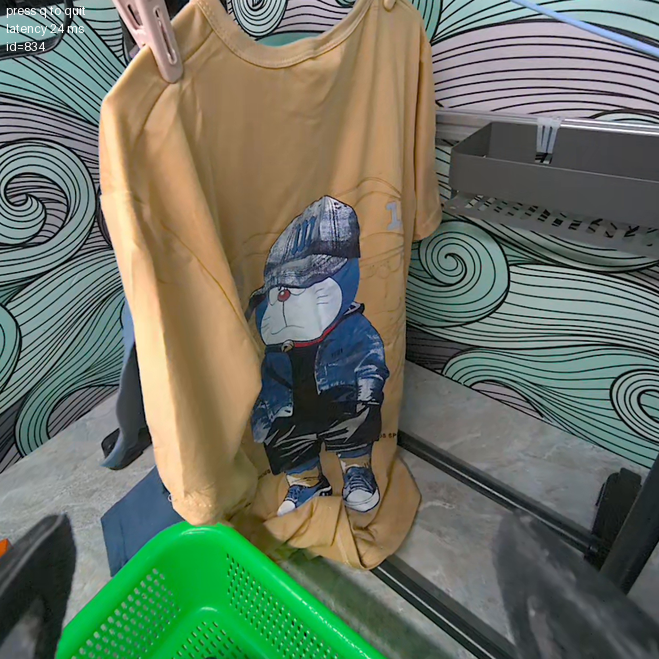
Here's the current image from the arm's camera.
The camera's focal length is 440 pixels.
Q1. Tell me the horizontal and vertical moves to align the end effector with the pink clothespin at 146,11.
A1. left: 7.4 centimetres, up: 10.5 centimetres

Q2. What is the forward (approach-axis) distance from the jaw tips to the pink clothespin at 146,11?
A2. 21.9 centimetres

